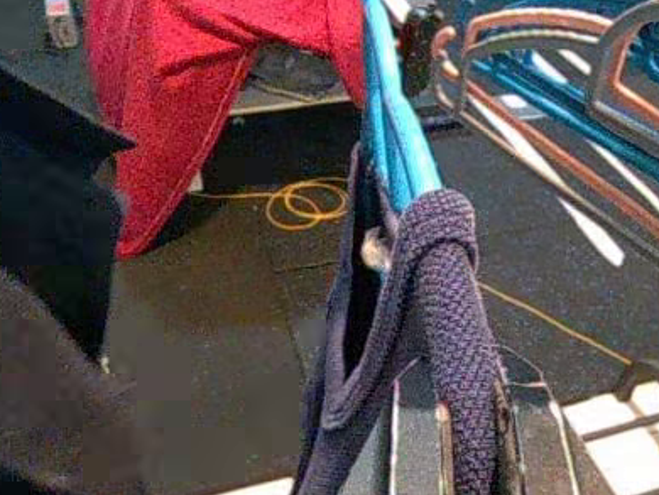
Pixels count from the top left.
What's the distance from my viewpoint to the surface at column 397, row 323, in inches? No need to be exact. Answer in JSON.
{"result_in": 4}
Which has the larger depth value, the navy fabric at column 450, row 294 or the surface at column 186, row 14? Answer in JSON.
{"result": "surface at column 186, row 14"}
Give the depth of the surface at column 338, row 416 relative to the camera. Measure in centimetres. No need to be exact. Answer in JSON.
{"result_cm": 13}
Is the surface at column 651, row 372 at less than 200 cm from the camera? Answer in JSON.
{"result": true}
